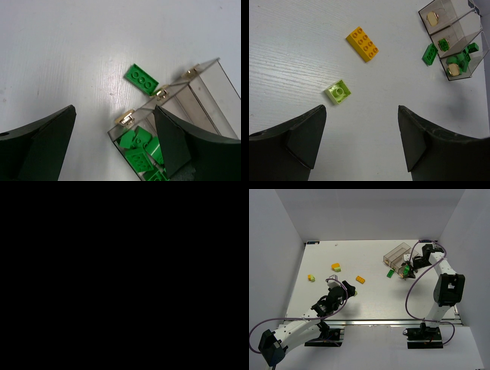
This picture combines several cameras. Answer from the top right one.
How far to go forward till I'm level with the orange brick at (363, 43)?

approx. 175 millimeters

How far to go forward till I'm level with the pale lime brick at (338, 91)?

approx. 81 millimeters

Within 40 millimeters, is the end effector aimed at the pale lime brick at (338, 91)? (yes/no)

no

